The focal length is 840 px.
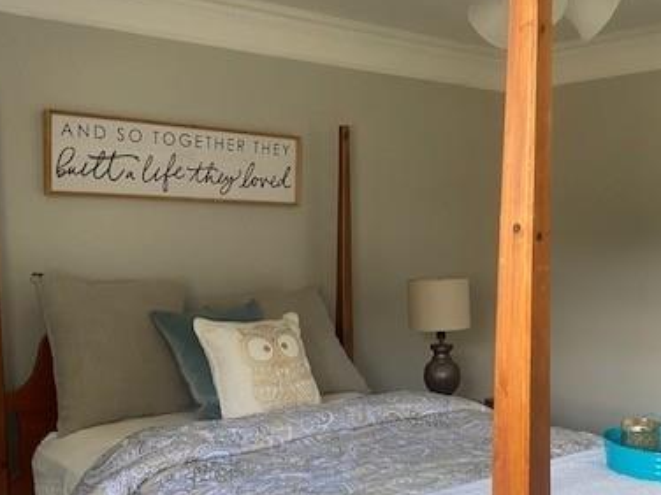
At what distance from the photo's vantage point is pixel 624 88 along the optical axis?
13.0 feet

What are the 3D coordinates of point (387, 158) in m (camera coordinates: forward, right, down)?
(3.93, 0.27, -0.41)

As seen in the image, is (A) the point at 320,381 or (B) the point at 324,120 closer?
(A) the point at 320,381

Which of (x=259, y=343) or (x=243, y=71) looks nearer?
(x=259, y=343)

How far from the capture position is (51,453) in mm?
2508

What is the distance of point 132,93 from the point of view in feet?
10.2

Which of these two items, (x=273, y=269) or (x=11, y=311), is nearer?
(x=11, y=311)

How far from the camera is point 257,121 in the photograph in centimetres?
345

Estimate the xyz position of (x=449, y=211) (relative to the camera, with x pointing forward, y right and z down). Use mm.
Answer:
(4197, 591, -177)

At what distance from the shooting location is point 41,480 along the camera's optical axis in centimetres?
252

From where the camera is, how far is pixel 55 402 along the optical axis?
2.78m

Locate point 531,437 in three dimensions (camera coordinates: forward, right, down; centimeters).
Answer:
(106, 26, 24)

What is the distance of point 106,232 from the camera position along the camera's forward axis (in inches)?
119

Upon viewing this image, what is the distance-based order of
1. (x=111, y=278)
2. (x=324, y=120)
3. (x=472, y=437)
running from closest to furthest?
1. (x=472, y=437)
2. (x=111, y=278)
3. (x=324, y=120)

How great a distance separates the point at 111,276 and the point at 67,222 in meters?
0.24

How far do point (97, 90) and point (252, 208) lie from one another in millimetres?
760

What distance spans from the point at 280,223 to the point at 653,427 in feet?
5.82

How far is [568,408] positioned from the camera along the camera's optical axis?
419 cm

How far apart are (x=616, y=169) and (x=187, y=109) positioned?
205cm

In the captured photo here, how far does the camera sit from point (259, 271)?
3447 millimetres

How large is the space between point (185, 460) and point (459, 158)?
2.52 meters

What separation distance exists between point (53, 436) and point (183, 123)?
1252mm

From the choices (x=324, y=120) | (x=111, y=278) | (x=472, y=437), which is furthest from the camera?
(x=324, y=120)
